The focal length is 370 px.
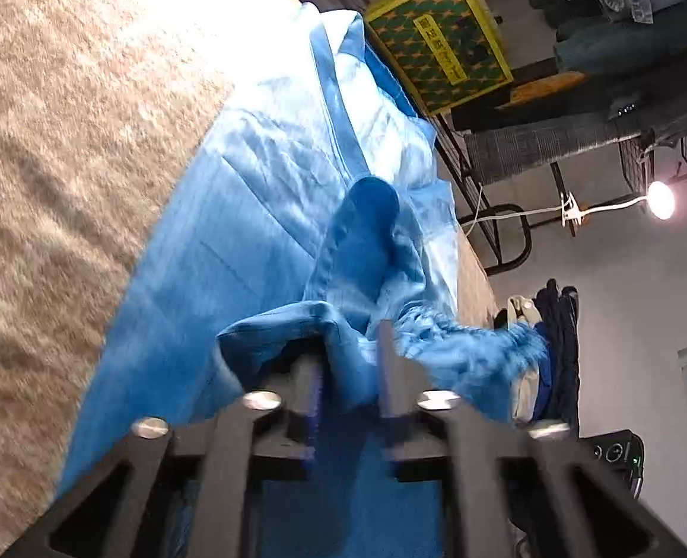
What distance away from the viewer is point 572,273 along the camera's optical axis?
149.4 cm

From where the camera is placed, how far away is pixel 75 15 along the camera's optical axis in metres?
0.115

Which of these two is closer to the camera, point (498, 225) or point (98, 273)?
point (98, 273)

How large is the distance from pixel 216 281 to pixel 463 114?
3.392 ft

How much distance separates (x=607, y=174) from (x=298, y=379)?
1.678 metres

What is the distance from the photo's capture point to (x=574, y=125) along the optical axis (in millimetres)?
750

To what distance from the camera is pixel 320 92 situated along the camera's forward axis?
263 mm

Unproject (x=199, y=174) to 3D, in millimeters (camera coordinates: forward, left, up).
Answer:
(161, 69, 49)

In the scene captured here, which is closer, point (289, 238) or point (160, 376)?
point (160, 376)

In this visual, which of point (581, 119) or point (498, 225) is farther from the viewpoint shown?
point (498, 225)

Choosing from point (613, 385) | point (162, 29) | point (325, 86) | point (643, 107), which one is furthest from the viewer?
point (613, 385)

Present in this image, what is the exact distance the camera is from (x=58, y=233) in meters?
0.109

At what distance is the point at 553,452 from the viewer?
0.199 feet

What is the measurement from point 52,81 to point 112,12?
2.69 inches

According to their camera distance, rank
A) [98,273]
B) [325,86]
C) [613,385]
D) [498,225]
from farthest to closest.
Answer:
1. [498,225]
2. [613,385]
3. [325,86]
4. [98,273]

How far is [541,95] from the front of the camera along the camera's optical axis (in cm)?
81.1

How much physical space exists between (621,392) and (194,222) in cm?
154.8

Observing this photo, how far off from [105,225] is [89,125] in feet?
0.161

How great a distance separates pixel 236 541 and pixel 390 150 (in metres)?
0.348

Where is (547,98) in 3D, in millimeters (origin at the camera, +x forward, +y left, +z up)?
(806, -570, 486)

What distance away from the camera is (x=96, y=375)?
10.6cm

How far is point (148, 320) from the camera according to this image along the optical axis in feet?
0.405

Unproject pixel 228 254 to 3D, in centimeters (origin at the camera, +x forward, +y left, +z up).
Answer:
(16.2, 5.3, 1.1)
